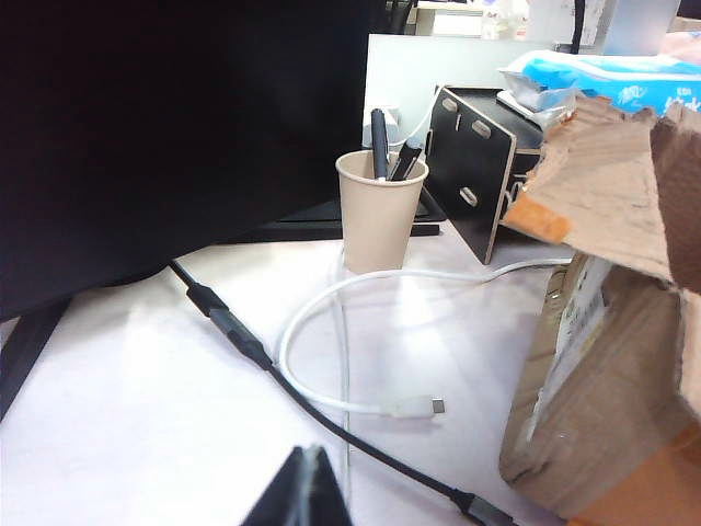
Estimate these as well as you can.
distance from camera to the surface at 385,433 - 29 cm
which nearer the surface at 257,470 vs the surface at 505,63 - the surface at 257,470
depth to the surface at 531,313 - 40 cm
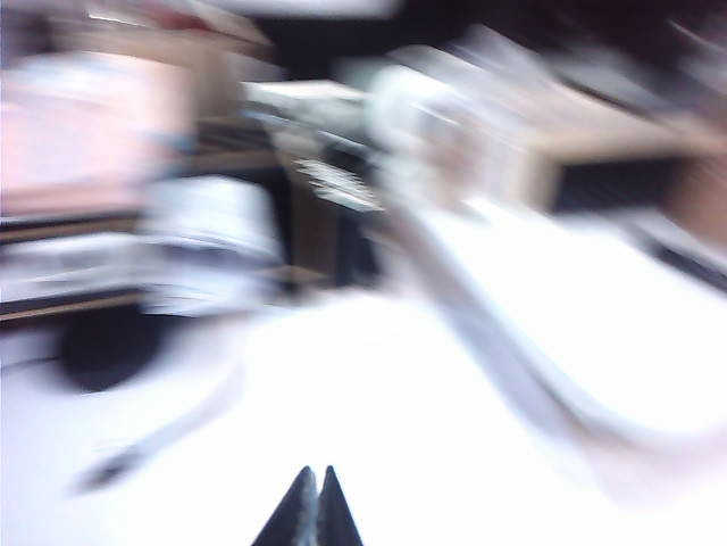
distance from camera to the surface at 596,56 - 65 cm
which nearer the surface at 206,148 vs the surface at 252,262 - the surface at 252,262
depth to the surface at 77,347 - 40 cm
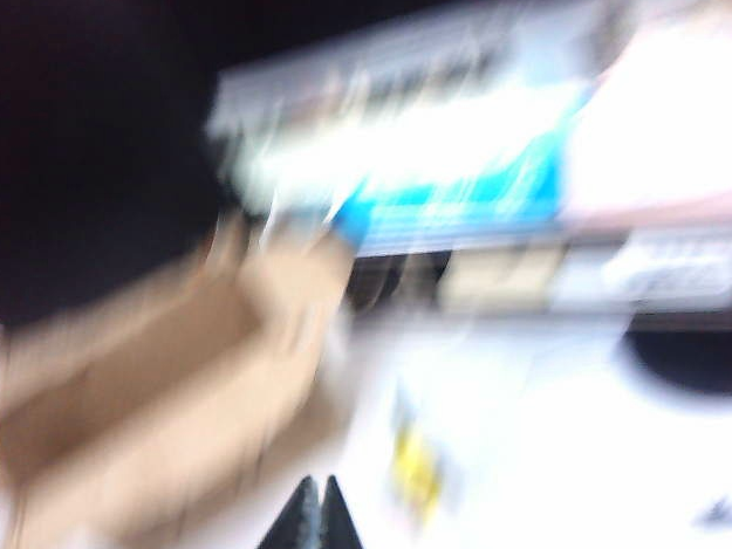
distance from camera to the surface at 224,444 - 27 cm
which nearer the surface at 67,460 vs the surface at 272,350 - the surface at 272,350
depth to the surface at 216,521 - 38 cm
